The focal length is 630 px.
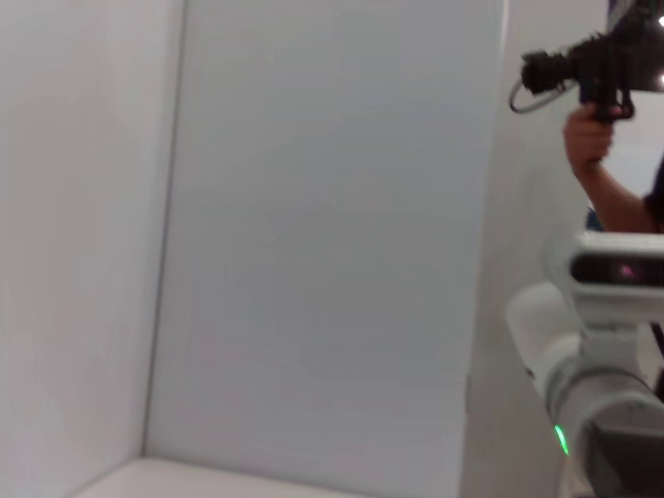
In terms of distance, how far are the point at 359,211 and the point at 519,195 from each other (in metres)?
0.953

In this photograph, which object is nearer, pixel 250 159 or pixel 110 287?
pixel 110 287

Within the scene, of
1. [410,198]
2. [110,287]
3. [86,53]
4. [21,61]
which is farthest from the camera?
[410,198]

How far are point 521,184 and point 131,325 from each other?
1.151 m

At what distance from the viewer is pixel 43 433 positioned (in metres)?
0.593

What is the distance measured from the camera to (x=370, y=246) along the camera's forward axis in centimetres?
76.1

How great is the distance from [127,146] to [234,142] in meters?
0.145

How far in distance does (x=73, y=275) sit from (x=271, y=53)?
0.363m

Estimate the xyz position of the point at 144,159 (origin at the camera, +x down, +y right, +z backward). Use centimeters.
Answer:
(-10.6, -20.7, -72.7)

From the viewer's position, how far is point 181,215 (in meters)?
0.799

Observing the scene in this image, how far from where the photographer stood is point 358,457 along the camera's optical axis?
2.484ft

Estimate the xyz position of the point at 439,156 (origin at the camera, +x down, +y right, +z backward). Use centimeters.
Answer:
(-11.4, 13.6, -75.2)

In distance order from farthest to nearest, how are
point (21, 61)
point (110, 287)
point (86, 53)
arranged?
point (110, 287) > point (86, 53) > point (21, 61)

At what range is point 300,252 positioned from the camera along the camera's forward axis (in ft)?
2.539

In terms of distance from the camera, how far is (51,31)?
543 mm

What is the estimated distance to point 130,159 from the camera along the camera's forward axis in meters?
0.695

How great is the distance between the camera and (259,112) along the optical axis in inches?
30.85

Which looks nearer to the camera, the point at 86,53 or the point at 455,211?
the point at 86,53

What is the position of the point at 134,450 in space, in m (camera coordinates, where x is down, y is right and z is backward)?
(0.245, -0.234, -0.783)

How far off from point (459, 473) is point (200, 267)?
39.7 centimetres

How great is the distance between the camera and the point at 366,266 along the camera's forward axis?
2.499 ft

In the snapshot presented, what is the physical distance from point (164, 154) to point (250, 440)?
0.368m

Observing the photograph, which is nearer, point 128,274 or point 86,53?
point 86,53
